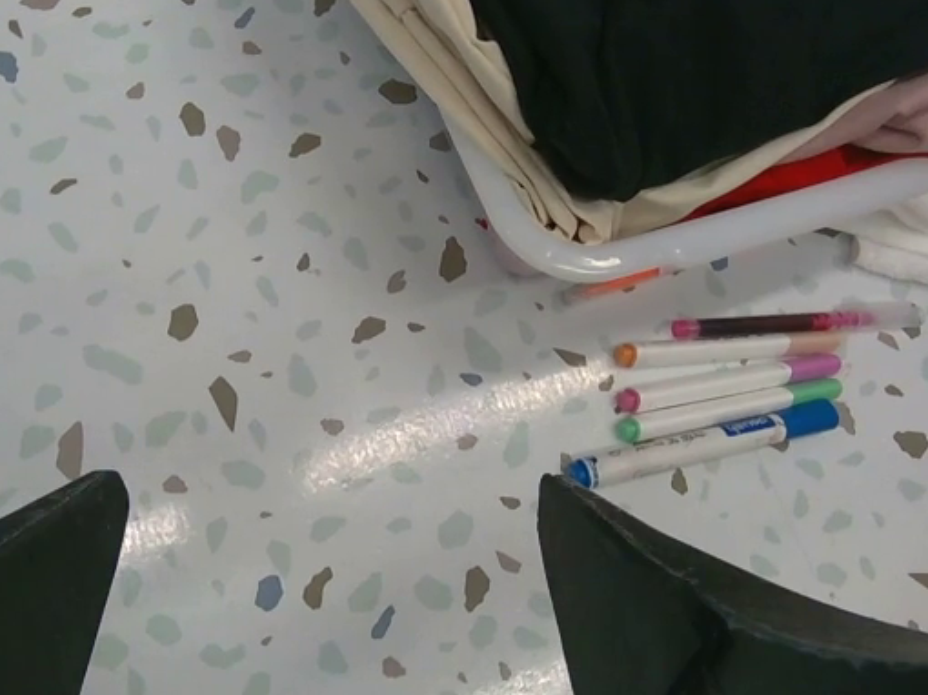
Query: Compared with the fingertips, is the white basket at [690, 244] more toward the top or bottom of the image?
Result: top
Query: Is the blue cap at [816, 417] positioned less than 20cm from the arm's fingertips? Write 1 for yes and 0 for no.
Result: 0
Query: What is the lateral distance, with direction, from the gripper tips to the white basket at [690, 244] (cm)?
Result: right: 13.1
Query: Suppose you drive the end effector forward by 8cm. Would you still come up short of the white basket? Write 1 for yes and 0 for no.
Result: 1
